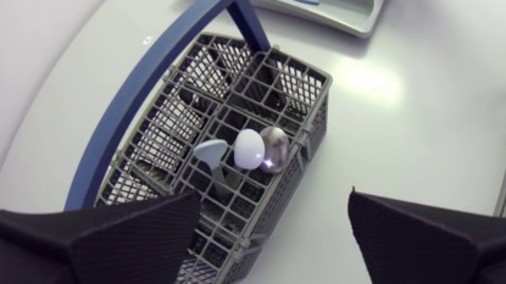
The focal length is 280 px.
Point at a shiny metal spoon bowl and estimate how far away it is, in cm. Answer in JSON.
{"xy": [273, 134], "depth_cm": 19.6}
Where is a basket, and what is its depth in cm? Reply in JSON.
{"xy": [238, 87], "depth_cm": 23.8}
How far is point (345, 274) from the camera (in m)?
0.271
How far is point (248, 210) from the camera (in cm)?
20.5
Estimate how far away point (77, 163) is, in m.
0.387
